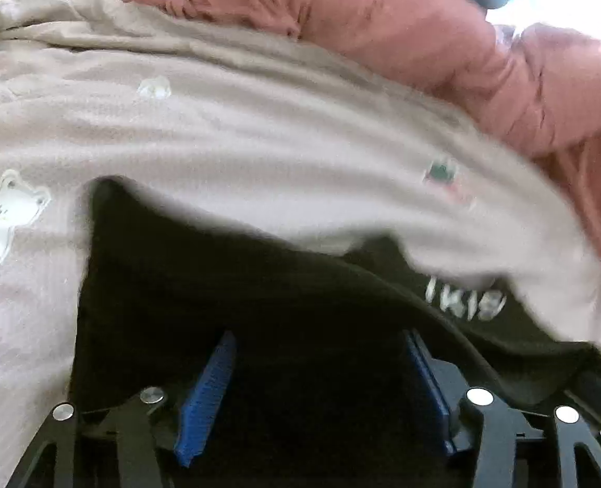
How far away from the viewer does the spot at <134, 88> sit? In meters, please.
0.240 m.
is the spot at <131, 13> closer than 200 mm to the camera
No.
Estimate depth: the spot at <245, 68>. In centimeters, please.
30.9 cm.
